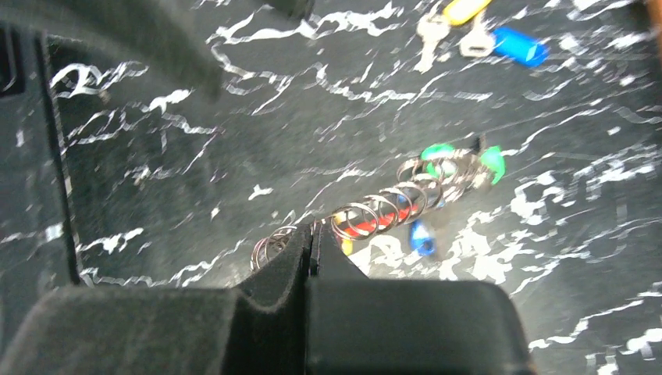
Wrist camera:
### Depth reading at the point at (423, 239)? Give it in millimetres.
243 mm

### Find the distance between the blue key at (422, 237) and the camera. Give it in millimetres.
243 mm

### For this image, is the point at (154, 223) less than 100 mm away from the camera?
nope

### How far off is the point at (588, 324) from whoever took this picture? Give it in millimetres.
234 mm

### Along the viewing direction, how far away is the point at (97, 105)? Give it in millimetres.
258 mm

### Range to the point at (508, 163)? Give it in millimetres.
259 mm

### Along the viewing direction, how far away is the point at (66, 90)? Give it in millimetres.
260 mm

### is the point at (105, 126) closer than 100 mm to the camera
nope

